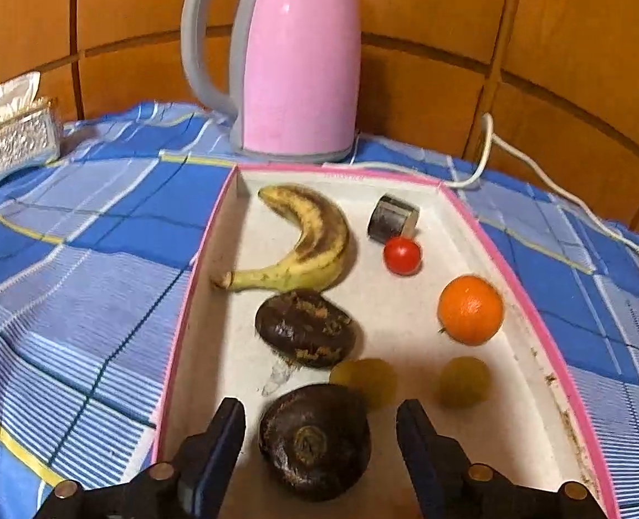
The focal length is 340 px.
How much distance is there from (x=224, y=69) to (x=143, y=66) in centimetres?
17.9

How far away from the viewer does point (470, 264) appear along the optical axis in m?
0.241

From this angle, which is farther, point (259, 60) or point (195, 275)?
point (259, 60)

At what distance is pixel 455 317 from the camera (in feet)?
0.553

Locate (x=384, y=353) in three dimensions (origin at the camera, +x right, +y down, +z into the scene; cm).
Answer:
(3.5, 4.9, 17.2)

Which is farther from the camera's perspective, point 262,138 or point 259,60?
point 262,138

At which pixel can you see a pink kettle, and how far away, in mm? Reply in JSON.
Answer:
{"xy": [300, 57], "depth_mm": 287}

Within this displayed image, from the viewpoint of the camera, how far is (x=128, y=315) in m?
0.176

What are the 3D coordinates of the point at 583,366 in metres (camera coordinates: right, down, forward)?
(0.192, 0.068, 0.184)

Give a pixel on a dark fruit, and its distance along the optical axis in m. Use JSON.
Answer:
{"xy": [315, 442], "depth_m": 0.106}

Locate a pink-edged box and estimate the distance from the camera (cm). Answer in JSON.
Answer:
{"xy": [511, 335], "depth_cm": 18.4}

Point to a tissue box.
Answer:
[15, 143]

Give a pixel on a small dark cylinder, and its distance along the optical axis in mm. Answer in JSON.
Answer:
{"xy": [393, 217], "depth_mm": 230}

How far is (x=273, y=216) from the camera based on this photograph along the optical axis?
26.7cm

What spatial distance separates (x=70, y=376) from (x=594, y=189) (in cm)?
72.4

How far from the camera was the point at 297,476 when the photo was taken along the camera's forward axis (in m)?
0.099

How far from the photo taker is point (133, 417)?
0.412ft

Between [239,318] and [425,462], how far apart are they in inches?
5.03

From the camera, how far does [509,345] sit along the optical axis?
18.4 cm

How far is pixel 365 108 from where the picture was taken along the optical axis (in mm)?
489

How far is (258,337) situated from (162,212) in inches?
6.47

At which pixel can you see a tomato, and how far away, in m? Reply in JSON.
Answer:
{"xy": [401, 255], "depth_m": 0.213}

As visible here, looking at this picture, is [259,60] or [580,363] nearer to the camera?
[580,363]
